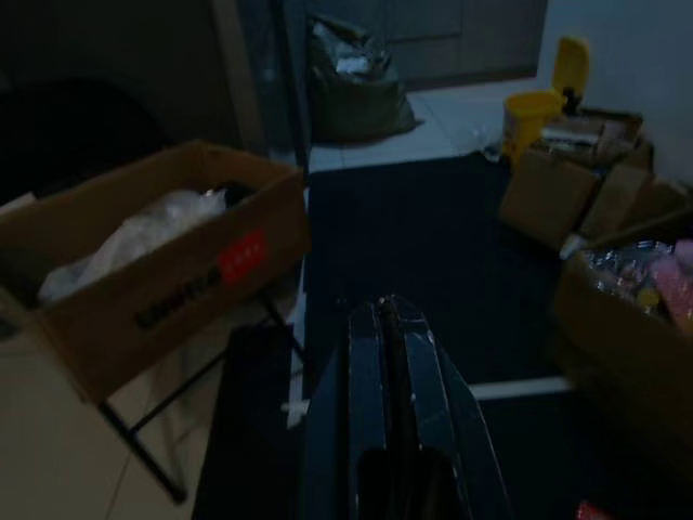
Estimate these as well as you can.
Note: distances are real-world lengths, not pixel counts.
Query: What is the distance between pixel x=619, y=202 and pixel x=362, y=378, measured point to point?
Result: ~1270 mm
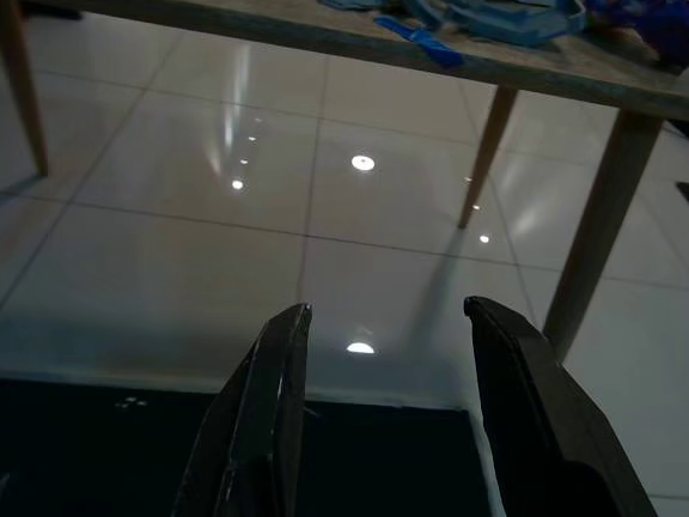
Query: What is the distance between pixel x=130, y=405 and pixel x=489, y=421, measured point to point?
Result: ~883 mm
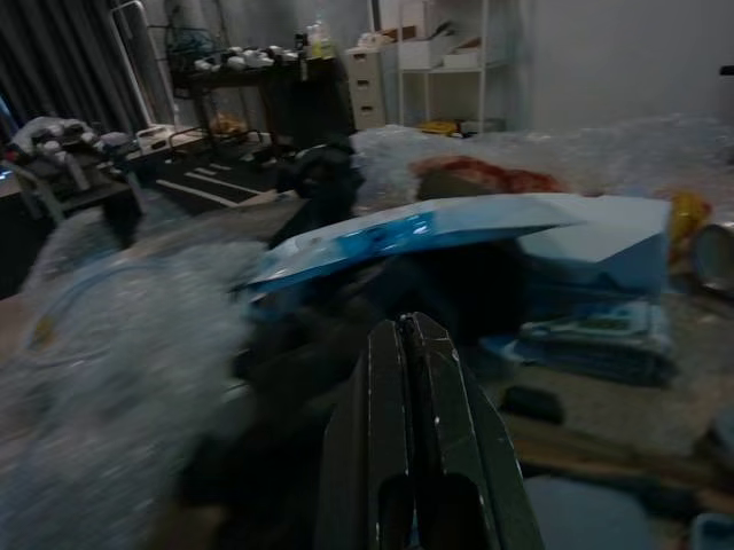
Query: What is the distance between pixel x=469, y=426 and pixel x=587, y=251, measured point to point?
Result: ~253 mm
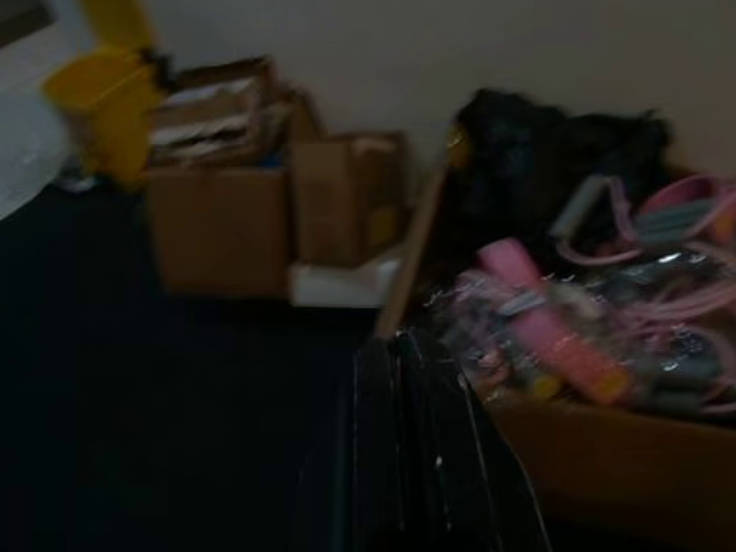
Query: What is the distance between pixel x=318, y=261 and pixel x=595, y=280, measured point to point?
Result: ~480 mm
